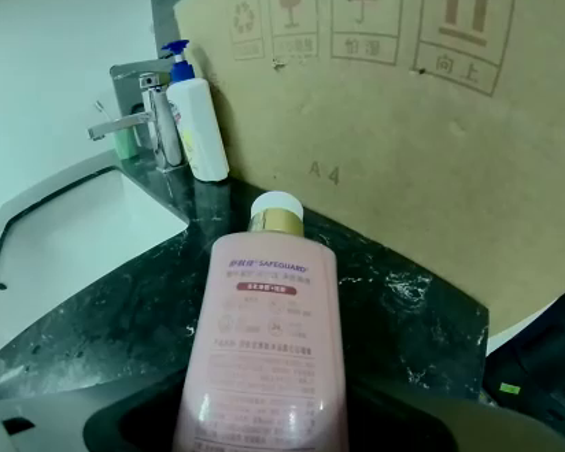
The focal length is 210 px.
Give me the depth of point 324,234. About 21.2 cm
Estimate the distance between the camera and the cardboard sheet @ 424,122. About 12.3 cm
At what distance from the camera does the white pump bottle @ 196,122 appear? About 25.2 cm
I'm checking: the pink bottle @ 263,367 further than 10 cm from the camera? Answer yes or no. No
